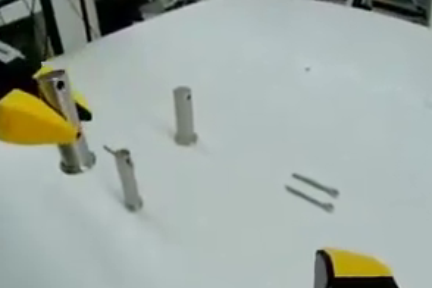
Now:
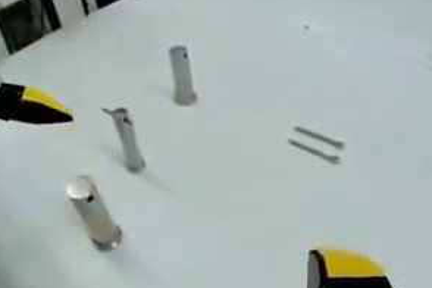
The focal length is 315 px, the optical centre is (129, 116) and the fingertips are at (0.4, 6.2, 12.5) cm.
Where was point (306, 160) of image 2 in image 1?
[302, 207]
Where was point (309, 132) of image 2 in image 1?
[305, 180]
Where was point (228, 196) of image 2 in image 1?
[223, 241]
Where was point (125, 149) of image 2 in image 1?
[125, 188]
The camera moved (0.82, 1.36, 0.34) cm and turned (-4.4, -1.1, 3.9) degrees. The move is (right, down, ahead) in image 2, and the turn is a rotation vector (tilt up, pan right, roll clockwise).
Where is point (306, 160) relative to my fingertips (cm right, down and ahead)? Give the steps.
Match in image 1: (302, 207)
Lens distortion: too large to triangulate
Estimated depth ≈ 24.0 cm
Right of the camera ≈ 15.3 cm
Down from the camera ≈ 3.8 cm
From the fingertips = (right, down, depth) − fingertips = (15.3, 3.8, 24.0) − (0.4, 6.2, 12.5) = (14.9, -2.4, 11.5) cm
Would the fingertips close on that exact spot? no
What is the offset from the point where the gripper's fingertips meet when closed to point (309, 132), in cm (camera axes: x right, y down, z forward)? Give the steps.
Match in image 1: (305, 180)
Lens distortion: too large to triangulate
Estimated depth ≈ 26.5 cm
Right of the camera ≈ 17.1 cm
Down from the camera ≈ 1.5 cm
From the fingertips = (right, down, depth) − fingertips = (17.1, 1.5, 26.5) − (0.4, 6.2, 12.5) = (16.7, -4.7, 14.0) cm
Would the fingertips close on that exact spot? no
